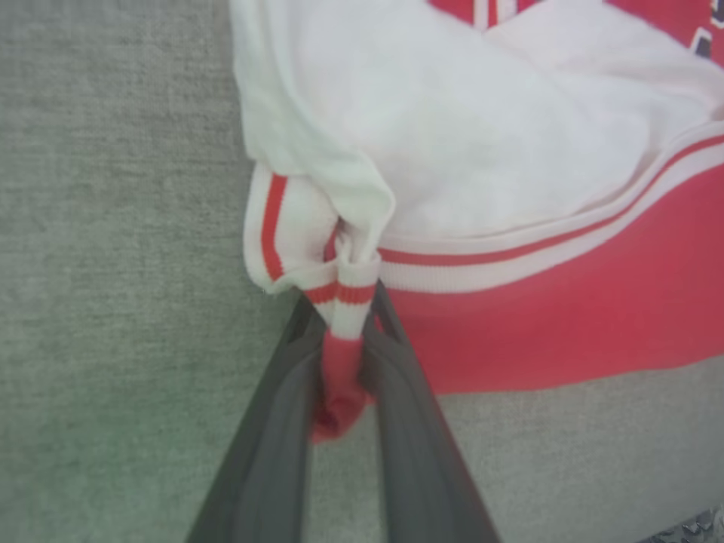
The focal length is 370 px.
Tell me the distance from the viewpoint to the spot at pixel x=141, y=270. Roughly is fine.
9 cm.
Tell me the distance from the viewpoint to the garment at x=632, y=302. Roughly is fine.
13 cm.
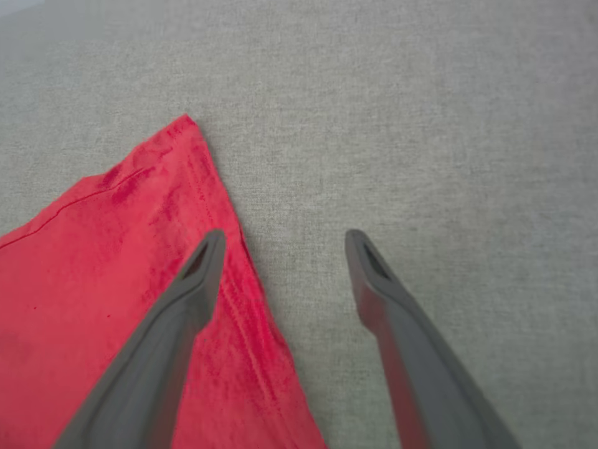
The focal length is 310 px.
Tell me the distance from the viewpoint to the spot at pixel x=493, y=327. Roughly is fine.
14 cm.
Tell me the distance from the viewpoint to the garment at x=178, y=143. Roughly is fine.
18 cm.
